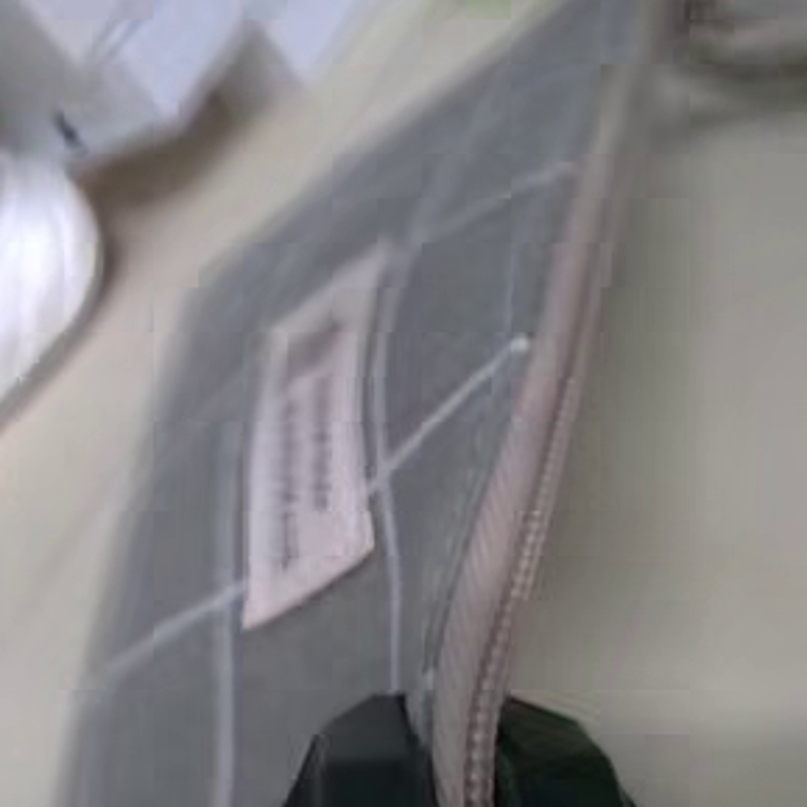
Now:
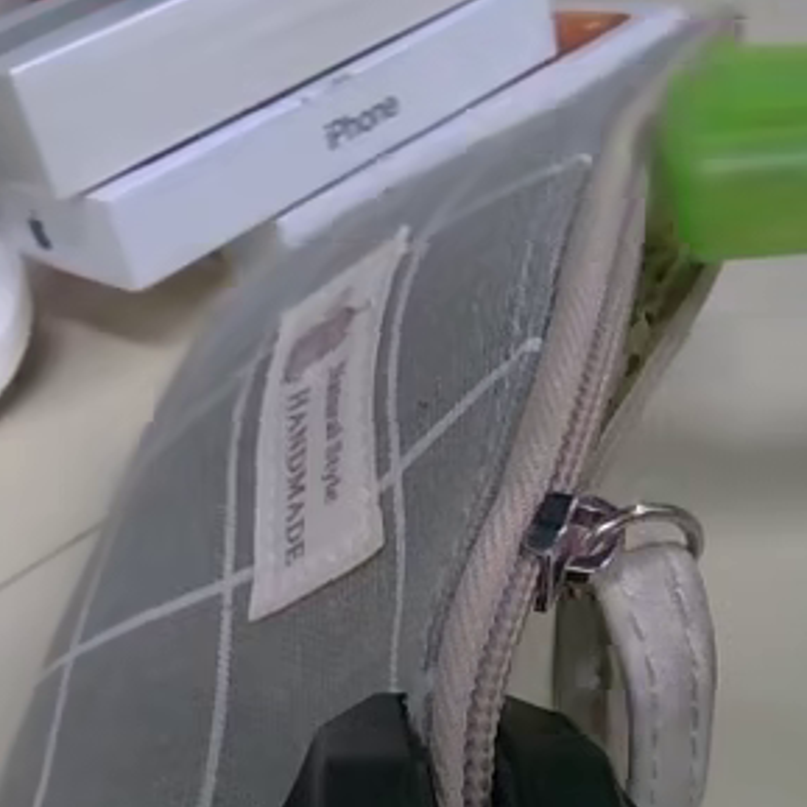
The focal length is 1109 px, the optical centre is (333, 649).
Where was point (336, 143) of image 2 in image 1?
out of view
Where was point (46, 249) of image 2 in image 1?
[77, 147]
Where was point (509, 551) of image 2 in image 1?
moved
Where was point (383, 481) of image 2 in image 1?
moved
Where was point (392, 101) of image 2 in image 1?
out of view
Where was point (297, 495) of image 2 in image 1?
moved
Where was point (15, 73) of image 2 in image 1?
out of view
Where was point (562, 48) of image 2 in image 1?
out of view
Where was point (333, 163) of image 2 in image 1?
out of view
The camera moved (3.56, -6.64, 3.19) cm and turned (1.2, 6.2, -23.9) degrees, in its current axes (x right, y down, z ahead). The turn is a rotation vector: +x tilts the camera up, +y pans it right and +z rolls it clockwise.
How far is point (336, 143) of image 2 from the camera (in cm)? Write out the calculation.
Match in image 1: out of view, so can't triangulate
Depth by eye: about 31.6 cm
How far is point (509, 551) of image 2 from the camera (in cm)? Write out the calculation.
Match in image 1: it moved, so can't triangulate
Depth by eye: about 8.9 cm
